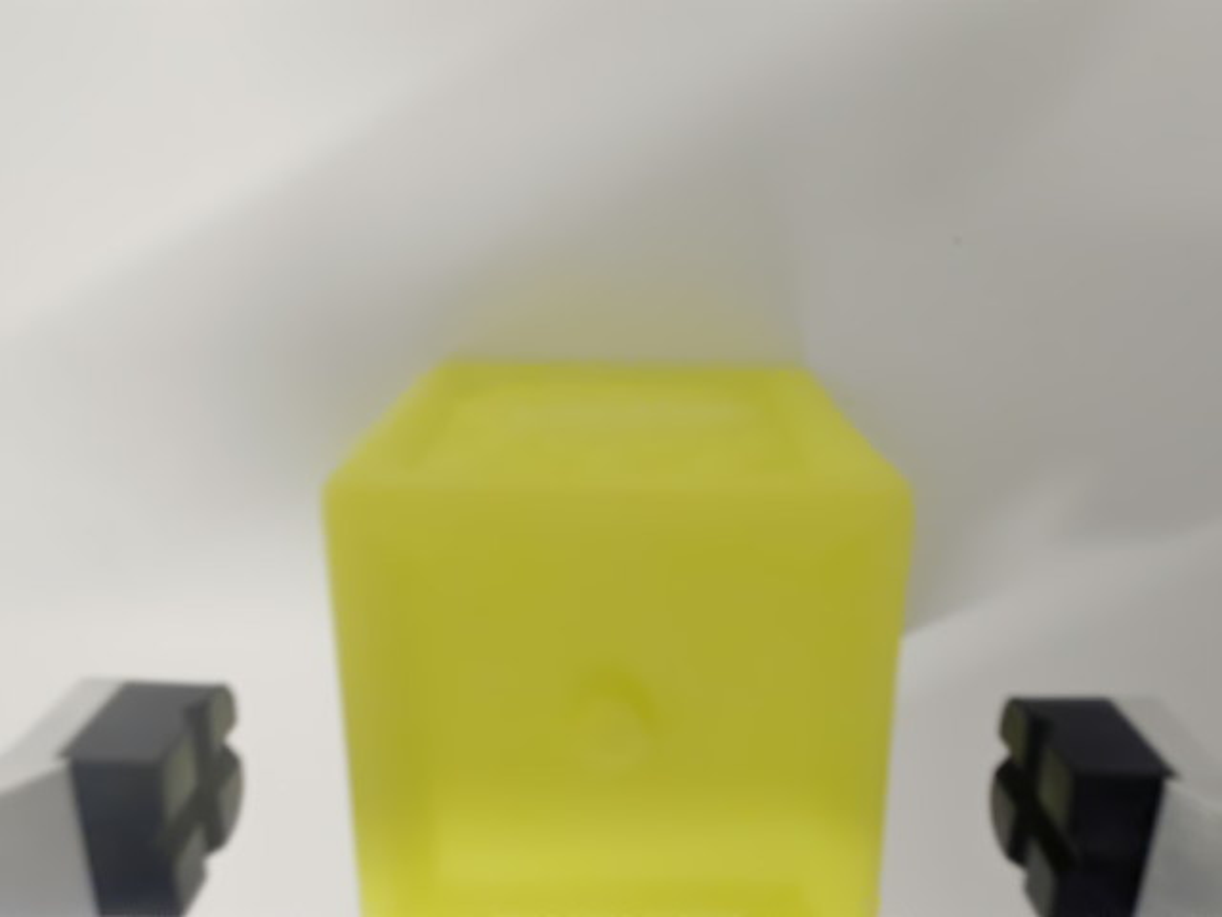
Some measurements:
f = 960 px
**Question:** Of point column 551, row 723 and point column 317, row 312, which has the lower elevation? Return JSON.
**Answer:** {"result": "point column 317, row 312"}

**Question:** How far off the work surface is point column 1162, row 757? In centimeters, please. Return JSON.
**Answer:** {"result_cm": 5.3}

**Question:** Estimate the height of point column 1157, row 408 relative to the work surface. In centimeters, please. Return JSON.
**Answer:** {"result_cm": 0.0}

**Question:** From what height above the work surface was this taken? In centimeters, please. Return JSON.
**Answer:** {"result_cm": 14.0}

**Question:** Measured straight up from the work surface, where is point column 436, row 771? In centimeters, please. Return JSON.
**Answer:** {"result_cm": 5.7}

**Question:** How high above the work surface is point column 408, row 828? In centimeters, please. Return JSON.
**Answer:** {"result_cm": 5.7}

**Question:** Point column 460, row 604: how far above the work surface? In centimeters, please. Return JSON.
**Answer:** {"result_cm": 5.7}

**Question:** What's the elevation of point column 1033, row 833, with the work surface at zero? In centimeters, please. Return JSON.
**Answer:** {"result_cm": 4.8}

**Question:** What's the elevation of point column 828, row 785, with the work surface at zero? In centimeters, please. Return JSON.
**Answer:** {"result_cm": 5.6}

